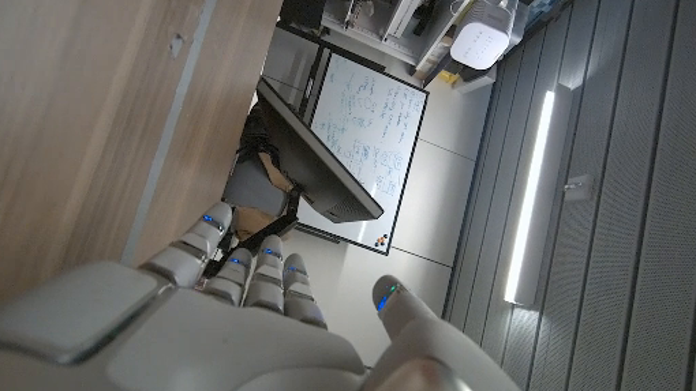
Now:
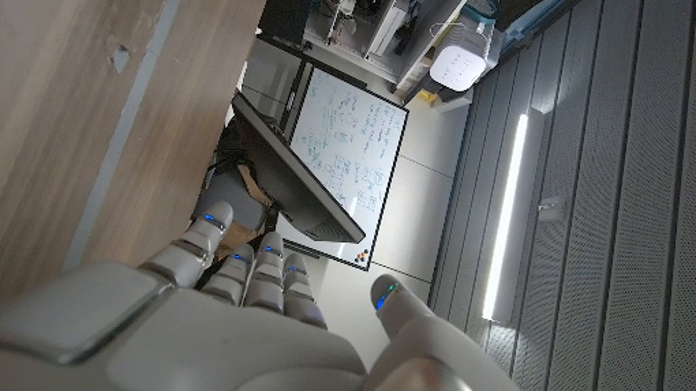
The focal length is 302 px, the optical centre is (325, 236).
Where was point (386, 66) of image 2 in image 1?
[405, 47]
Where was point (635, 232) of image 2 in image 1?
[668, 210]
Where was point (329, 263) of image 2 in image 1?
[349, 248]
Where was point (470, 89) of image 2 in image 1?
[493, 67]
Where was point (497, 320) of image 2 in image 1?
[519, 303]
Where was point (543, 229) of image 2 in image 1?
[570, 209]
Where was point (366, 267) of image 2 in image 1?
[386, 252]
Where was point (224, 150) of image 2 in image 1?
[247, 138]
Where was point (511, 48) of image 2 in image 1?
[537, 22]
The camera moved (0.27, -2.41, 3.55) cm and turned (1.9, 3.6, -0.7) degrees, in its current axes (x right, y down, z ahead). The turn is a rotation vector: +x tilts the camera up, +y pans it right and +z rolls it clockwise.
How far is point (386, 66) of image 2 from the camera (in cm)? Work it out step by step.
In image 1: (405, 47)
Lens distortion: small, but non-square pixels can throw off triangulation
Depth by eye ≈ 236.6 cm
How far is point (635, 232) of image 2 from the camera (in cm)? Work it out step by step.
In image 1: (668, 210)
Lens distortion: small
With the camera's turn undone = (668, 210) rotated by (-1.9, -3.6, 0.7) degrees = (627, 225)
Disparity in x = 627 − 635 = -8 px, too small to triangulate
Depth by eye ≈ 126.4 cm
